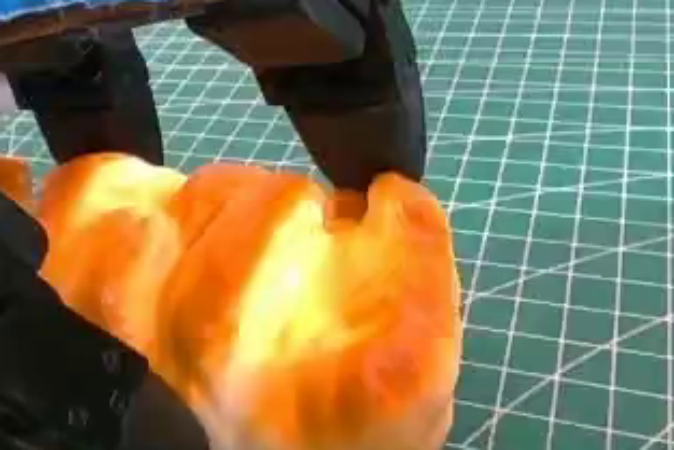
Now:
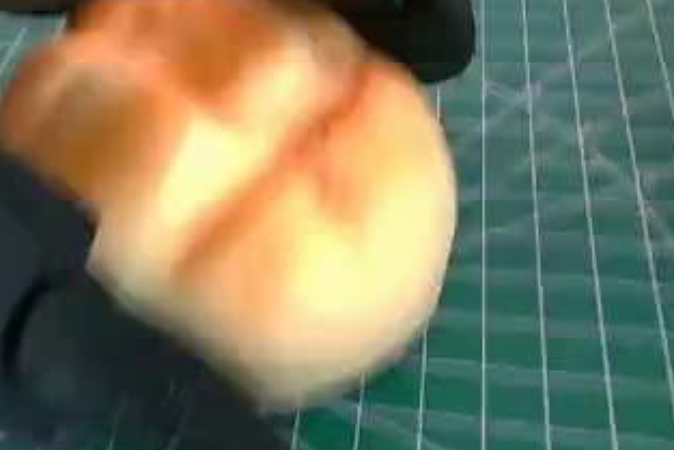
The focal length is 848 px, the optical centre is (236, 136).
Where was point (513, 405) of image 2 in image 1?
out of view
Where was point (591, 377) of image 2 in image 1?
out of view
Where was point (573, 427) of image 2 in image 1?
out of view
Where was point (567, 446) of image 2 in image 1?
out of view
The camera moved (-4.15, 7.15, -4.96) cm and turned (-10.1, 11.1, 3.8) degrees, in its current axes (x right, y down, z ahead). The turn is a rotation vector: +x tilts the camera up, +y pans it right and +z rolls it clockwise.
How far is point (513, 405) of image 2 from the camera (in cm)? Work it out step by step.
Match in image 1: out of view, so can't triangulate
Depth by eye: about 12.8 cm
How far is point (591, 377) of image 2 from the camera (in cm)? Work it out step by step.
Match in image 1: out of view, so can't triangulate
Depth by eye: about 13.0 cm
